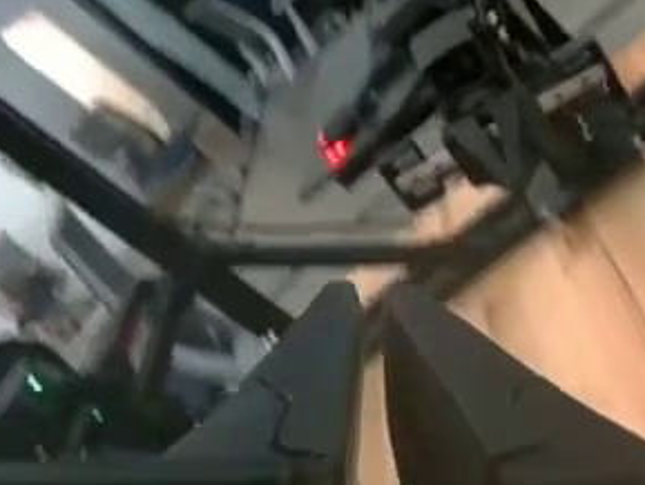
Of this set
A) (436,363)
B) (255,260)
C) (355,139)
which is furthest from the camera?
(355,139)

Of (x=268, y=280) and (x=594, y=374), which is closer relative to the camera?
(x=594, y=374)

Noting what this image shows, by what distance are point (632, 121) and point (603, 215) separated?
0.325 feet

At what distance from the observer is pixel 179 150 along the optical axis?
539.4 cm

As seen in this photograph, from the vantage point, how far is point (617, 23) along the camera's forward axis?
2564mm

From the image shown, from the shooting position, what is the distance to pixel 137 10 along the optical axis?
16.054 ft

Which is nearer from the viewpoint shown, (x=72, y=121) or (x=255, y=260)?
(x=255, y=260)

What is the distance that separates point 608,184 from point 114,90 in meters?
4.895

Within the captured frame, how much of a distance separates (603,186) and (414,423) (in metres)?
0.680

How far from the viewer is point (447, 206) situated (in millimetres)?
920

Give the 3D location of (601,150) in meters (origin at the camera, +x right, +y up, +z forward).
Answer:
(0.271, 0.090, 0.707)

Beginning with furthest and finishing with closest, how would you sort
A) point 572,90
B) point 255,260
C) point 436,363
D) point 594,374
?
1. point 255,260
2. point 594,374
3. point 572,90
4. point 436,363

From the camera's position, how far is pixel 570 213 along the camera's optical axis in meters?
0.731

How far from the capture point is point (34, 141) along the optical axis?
70.6 cm

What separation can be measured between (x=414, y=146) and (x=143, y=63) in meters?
4.877

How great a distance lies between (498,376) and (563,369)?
57.7cm

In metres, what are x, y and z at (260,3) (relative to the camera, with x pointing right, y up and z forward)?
(-0.358, 1.364, 4.036)

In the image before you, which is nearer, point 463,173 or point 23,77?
point 463,173

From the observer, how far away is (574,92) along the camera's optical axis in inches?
20.45

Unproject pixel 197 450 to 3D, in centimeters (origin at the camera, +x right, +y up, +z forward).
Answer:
(-1.0, -1.7, 6.1)

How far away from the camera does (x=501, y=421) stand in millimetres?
67

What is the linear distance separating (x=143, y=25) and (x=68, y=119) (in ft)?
2.889

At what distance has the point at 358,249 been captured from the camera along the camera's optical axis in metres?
0.787
